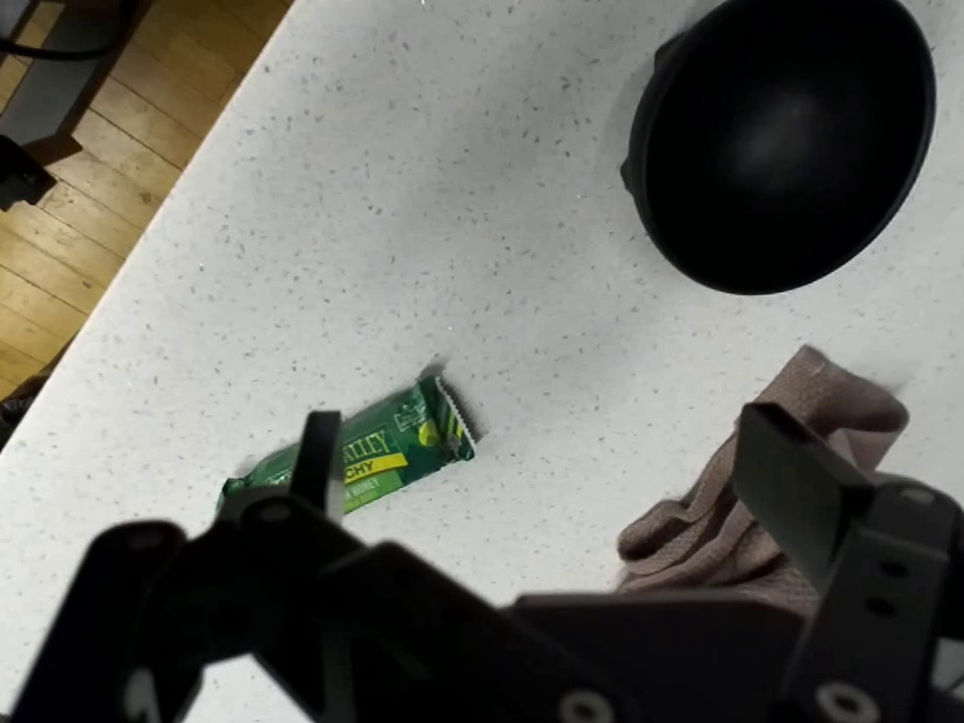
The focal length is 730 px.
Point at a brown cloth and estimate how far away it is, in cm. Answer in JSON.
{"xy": [697, 543], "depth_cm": 41.3}
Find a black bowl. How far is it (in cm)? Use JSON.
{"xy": [785, 111], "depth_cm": 32.6}
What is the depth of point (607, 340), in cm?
38.0
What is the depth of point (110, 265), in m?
1.211
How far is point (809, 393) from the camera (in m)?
0.408
